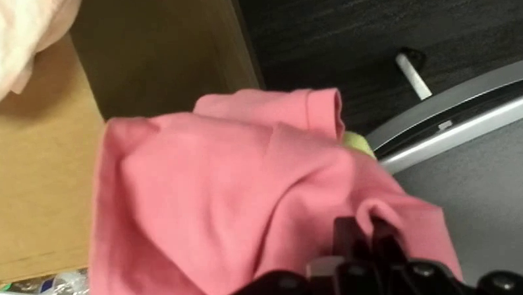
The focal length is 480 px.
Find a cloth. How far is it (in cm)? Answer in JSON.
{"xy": [227, 180], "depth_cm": 18.1}
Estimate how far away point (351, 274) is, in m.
0.12
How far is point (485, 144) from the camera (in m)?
0.21
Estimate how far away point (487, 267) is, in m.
0.25
